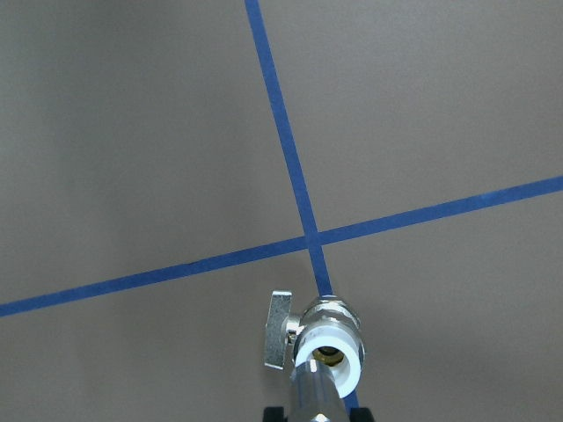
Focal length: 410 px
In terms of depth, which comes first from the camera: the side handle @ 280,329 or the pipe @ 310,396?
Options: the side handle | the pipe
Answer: the pipe
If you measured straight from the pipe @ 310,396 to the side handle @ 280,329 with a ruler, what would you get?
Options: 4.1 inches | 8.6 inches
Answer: 4.1 inches
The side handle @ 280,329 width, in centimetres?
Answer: 1.5 centimetres
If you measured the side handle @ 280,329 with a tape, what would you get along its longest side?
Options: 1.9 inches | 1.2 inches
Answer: 1.9 inches
